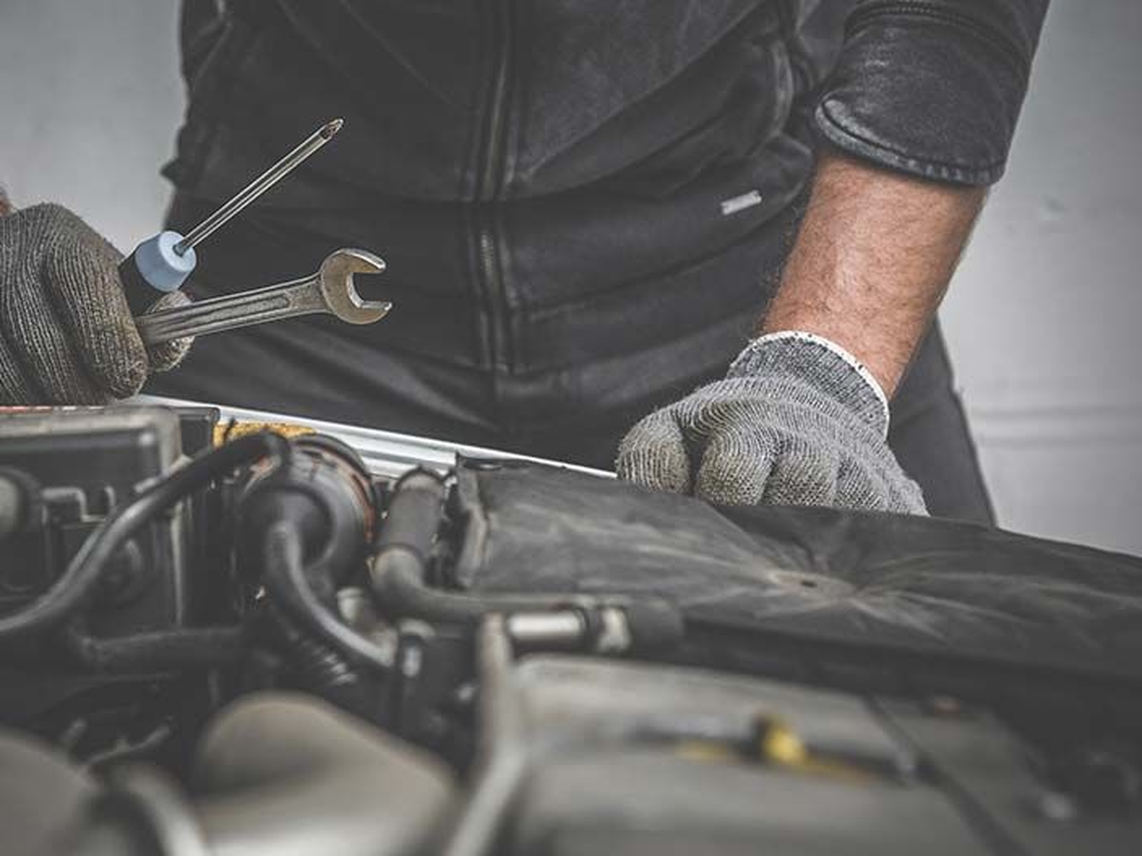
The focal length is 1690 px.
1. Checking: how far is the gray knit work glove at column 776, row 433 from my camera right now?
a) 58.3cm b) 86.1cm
b
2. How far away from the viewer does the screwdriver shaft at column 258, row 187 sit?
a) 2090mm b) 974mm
b
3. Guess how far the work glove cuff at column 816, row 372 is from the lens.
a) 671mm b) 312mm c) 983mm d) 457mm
c
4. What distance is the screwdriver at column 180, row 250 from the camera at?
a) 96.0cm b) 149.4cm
a
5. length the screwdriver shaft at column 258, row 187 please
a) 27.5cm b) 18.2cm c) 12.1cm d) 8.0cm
c
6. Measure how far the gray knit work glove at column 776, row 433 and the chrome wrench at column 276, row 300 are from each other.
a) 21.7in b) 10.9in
b
